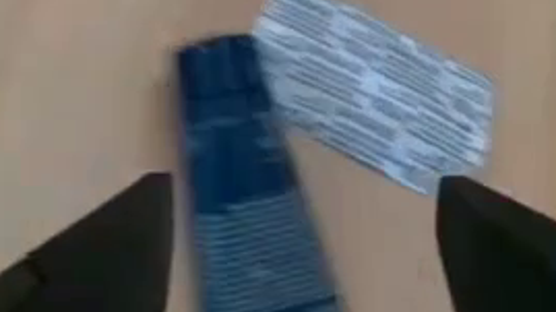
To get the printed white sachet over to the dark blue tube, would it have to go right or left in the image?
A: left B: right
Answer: A
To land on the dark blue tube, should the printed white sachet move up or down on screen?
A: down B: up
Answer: A
